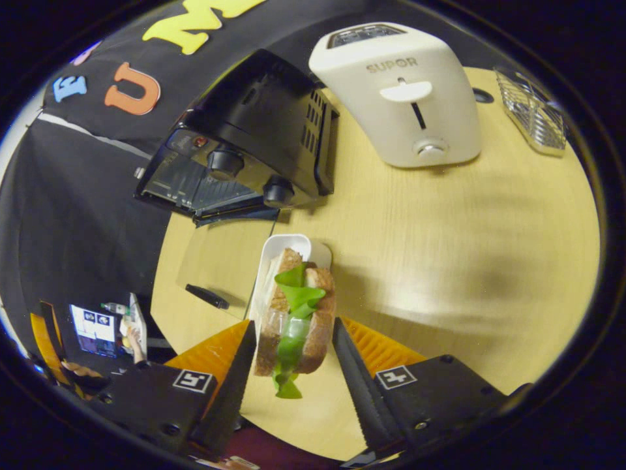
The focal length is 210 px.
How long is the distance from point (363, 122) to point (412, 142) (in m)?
0.05

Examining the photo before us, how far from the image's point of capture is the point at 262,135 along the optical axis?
0.586ft

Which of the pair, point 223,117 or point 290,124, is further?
point 290,124

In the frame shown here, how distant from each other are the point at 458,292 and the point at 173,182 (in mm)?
494

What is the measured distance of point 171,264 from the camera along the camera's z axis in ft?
1.77

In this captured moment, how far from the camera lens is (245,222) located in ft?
1.18

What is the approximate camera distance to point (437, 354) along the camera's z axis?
0.447ft

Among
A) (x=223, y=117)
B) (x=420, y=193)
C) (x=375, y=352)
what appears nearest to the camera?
(x=375, y=352)

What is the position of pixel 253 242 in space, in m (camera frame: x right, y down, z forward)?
(-0.096, 0.014, 0.329)

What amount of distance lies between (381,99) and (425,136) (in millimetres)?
57

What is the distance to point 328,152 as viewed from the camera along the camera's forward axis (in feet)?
0.99

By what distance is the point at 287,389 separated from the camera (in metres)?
0.10

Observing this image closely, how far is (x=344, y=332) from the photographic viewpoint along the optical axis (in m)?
0.12

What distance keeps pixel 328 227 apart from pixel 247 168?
127 mm

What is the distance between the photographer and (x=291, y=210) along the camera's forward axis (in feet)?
0.99

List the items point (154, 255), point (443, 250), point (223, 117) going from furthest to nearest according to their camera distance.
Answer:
point (154, 255), point (443, 250), point (223, 117)

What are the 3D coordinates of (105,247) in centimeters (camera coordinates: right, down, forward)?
(-123.9, 7.8, 78.9)

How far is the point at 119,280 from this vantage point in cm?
86.4

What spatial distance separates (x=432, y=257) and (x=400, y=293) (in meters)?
0.05

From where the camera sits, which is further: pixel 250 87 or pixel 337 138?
pixel 337 138

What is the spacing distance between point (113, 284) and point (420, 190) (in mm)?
1558

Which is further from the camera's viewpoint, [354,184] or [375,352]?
[354,184]

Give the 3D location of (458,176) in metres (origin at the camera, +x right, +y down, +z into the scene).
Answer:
(0.165, -0.073, 0.183)
